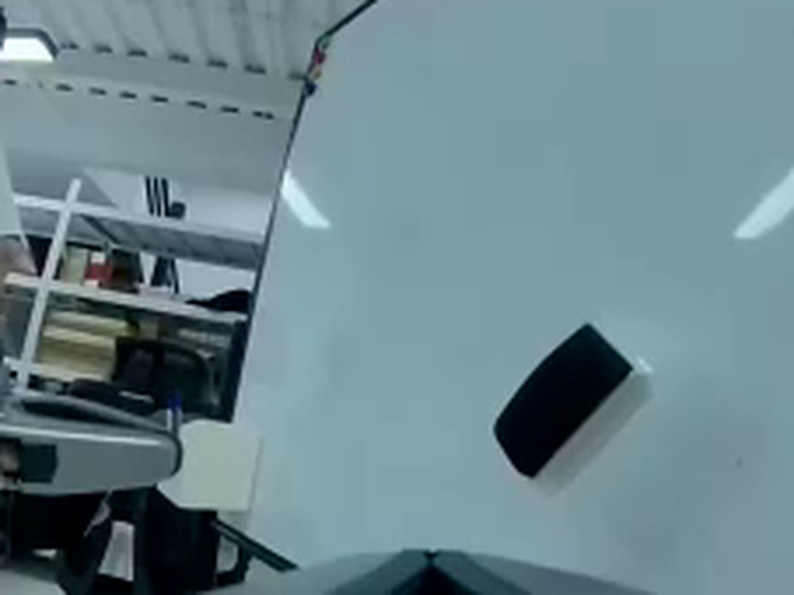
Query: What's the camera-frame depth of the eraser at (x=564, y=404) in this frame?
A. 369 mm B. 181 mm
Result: A.
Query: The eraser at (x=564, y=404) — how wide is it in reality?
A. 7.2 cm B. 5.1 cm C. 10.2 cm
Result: A.
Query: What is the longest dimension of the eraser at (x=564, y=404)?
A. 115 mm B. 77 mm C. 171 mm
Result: A.
